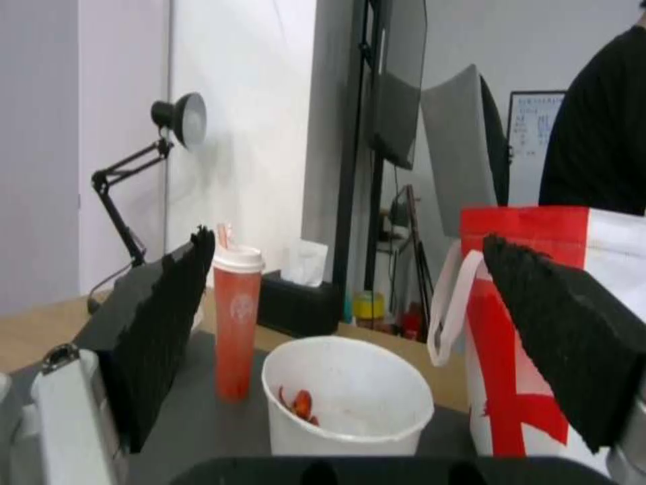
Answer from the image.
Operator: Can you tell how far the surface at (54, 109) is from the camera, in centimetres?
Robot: The surface at (54, 109) sits about 115.7 centimetres away.
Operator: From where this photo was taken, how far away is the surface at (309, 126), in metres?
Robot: About 0.973 metres.
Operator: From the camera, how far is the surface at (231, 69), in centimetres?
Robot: That's 104.2 centimetres.
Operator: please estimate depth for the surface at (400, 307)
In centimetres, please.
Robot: I'd say 290.0 centimetres.
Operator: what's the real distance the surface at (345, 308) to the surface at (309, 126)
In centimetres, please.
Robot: I'd say 50.7 centimetres.
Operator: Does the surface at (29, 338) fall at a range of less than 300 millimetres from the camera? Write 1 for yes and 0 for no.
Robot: 0
